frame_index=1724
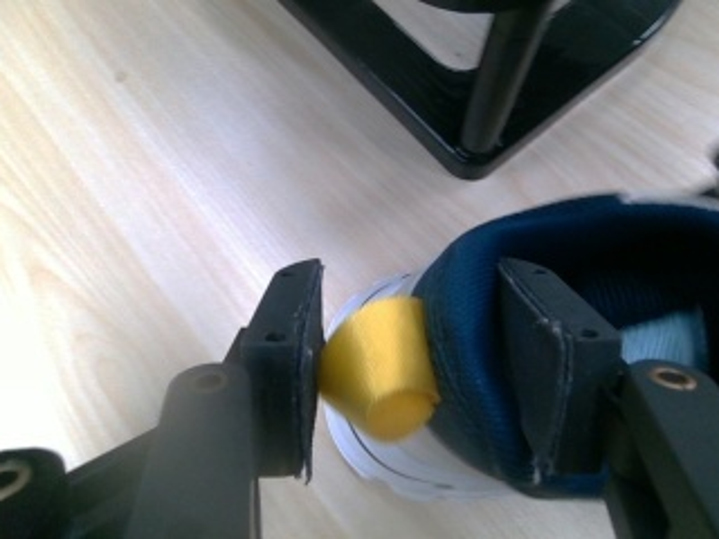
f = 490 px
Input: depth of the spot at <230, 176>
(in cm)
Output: 21.5 cm.
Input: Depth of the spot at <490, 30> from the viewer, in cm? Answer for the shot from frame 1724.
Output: 14.4 cm, roughly.
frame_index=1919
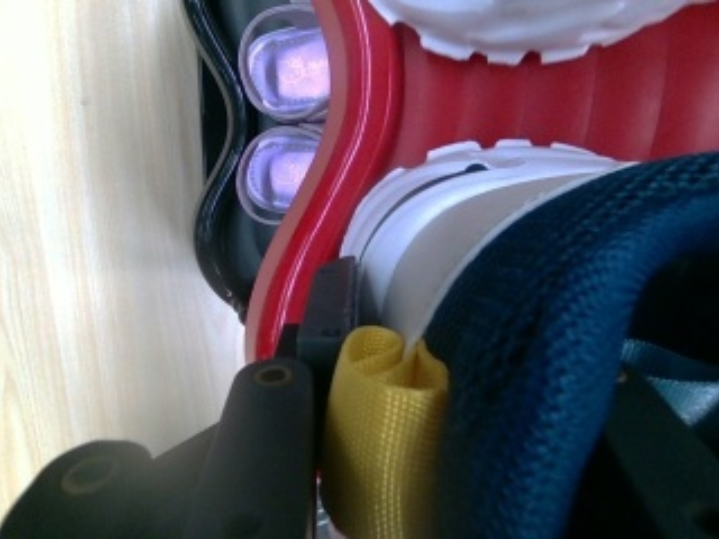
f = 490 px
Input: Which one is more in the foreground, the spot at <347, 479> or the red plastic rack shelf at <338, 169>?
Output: Should be the spot at <347, 479>.
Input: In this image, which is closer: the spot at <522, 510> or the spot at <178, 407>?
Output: The spot at <522, 510>, by the look of it.
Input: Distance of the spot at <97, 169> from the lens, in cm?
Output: The spot at <97, 169> sits about 39.3 cm away.
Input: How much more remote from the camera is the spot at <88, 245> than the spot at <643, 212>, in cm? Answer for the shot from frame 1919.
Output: 33.9 cm.
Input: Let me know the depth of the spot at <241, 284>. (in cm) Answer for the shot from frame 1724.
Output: 20.0 cm or so.
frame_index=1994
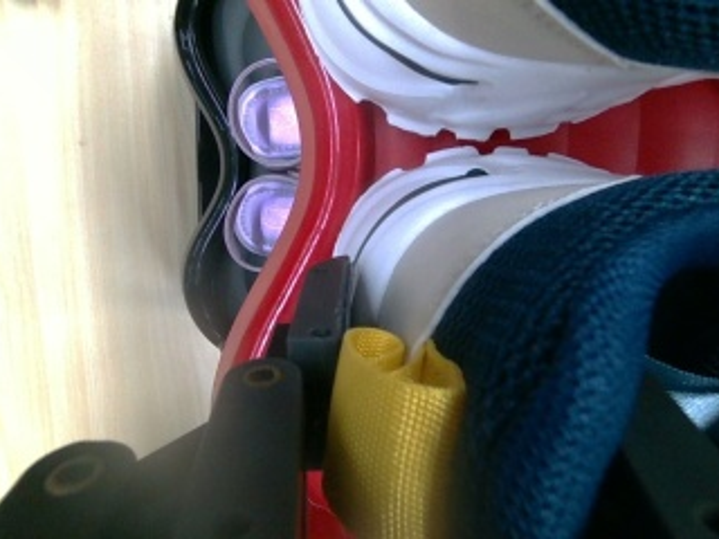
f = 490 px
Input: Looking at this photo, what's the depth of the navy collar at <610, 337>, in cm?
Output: It's 5.8 cm away.
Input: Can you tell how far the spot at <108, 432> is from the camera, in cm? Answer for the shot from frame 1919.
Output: I'd say 44.3 cm.
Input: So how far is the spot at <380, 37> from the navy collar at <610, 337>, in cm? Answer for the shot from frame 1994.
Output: 6.5 cm
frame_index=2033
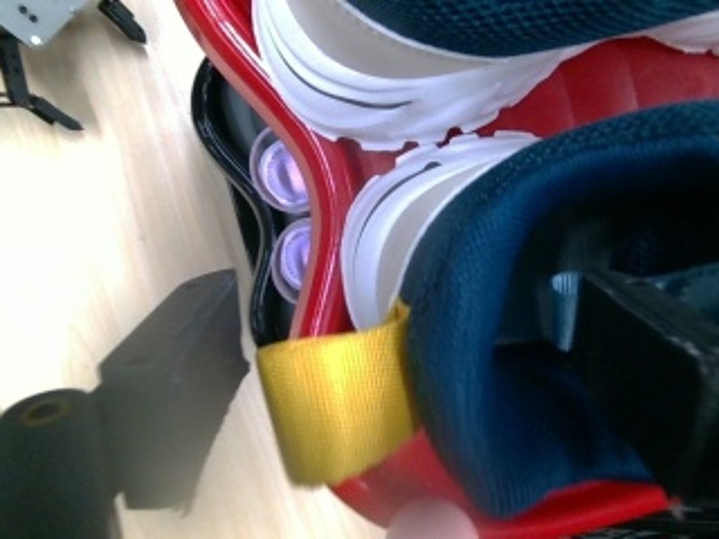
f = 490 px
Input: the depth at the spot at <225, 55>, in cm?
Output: Looks like 16.0 cm.
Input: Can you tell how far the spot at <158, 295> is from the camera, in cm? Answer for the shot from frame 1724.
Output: About 20.0 cm.
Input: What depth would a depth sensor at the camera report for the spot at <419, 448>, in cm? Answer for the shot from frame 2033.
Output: I'd estimate 17.4 cm.
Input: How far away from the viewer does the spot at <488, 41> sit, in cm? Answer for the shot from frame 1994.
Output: I'd say 8.1 cm.
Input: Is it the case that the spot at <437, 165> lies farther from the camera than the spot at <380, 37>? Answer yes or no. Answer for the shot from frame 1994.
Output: Yes.
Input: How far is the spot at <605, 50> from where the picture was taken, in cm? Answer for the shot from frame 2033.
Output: About 14.3 cm from the camera.
